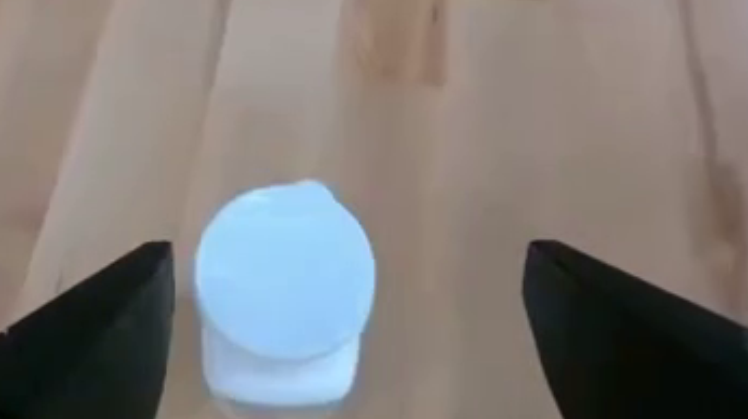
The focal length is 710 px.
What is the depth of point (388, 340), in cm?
22.7
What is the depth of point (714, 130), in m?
0.27
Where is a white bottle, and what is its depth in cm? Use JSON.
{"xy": [284, 260], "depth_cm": 14.9}
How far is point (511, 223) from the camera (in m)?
0.25
